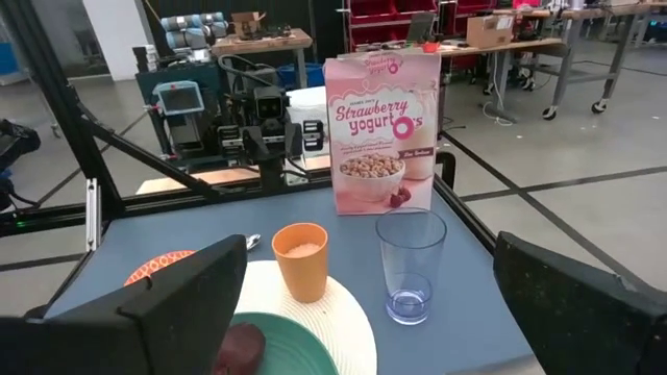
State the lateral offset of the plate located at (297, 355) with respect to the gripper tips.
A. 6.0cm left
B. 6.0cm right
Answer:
A. 6.0cm left
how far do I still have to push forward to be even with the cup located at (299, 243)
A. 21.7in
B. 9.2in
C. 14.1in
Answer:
C. 14.1in
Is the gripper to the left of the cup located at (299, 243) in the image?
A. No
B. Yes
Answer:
A. No
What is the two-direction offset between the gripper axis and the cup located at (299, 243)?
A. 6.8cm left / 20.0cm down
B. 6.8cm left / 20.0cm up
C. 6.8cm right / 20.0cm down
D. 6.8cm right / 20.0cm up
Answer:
A. 6.8cm left / 20.0cm down
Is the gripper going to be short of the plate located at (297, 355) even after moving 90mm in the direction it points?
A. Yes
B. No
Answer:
A. Yes
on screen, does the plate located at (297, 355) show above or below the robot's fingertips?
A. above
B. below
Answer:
B. below
